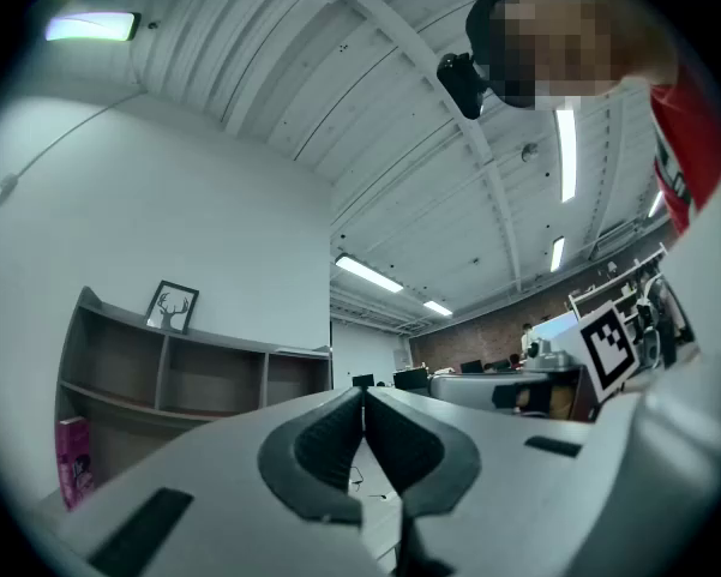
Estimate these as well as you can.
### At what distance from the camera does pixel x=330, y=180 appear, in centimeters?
165.0 centimeters

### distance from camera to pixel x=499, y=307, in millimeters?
4115 millimeters

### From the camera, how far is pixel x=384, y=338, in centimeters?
484.6 centimeters

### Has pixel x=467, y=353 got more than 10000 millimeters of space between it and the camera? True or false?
false

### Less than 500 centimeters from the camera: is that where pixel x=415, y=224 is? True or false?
true

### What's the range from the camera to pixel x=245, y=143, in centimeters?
106.0 centimeters

